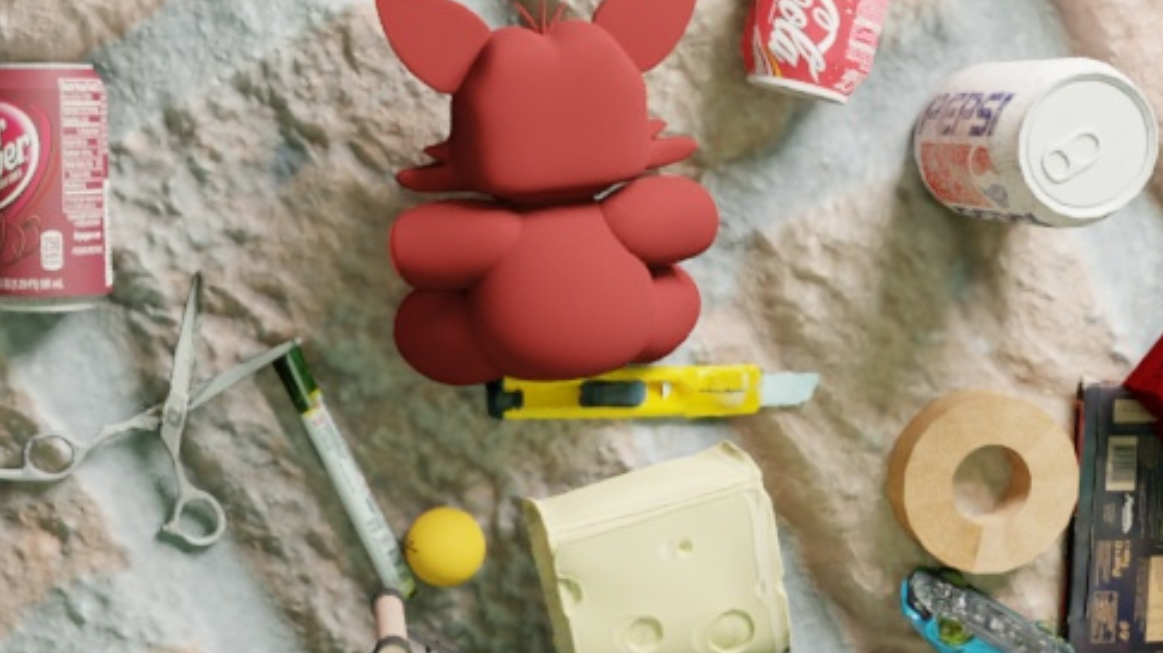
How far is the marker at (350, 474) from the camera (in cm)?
111.3
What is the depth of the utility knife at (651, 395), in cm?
112.5
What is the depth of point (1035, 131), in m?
1.02
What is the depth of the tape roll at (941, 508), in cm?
114.6
